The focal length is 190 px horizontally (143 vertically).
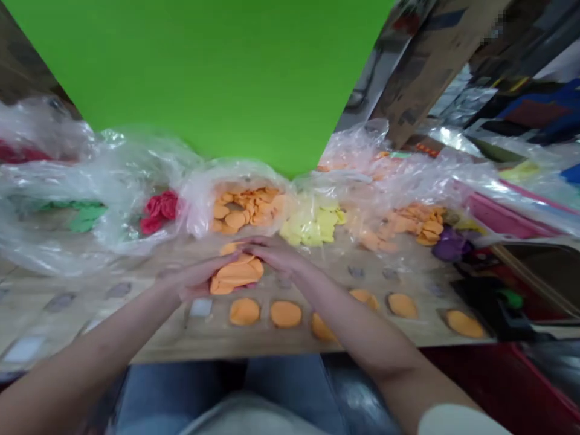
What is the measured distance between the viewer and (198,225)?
424 millimetres

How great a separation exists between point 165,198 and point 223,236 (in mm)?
210

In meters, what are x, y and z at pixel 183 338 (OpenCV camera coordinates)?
(-0.193, 0.292, 0.324)

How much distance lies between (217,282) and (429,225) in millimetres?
667

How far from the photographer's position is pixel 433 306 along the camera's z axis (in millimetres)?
478

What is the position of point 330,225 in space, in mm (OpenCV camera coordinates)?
(120, 31, 599)

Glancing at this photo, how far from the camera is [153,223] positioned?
0.45 meters

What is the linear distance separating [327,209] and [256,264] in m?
0.38

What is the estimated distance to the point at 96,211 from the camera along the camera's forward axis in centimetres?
46.2

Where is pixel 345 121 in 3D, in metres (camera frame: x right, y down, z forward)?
(0.332, -0.775, 1.201)

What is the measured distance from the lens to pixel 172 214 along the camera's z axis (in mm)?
480

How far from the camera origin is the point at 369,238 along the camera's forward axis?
0.57 meters

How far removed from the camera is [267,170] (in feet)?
1.54

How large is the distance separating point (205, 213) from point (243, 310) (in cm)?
27.8

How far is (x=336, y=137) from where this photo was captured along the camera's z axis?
681 millimetres

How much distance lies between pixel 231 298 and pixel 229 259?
0.17 metres

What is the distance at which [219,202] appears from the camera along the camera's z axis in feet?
1.83

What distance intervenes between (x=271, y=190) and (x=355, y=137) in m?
0.41
